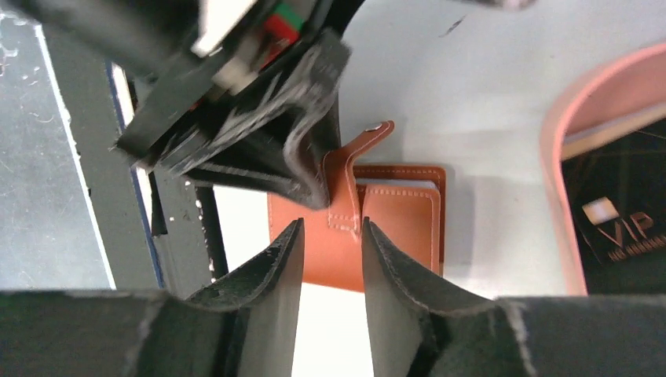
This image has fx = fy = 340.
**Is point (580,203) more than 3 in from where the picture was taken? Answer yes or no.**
Yes.

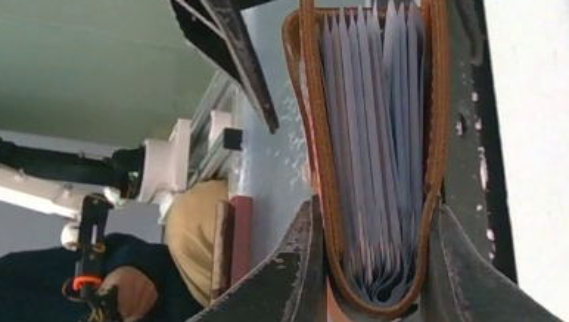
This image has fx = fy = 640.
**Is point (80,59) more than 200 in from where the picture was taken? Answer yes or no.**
No.

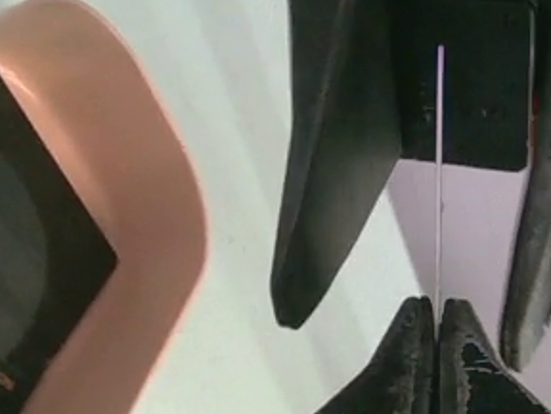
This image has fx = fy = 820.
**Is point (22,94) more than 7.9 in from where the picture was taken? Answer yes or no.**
Yes.

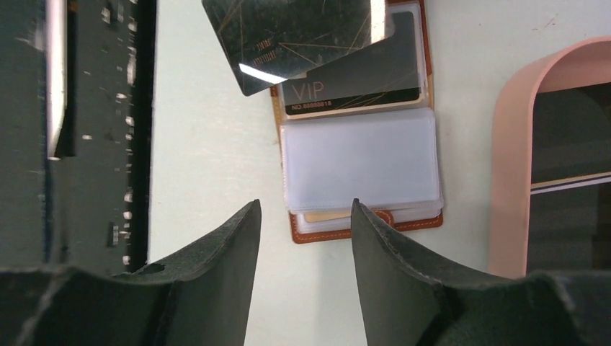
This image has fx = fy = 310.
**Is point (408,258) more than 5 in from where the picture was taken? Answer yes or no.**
No.

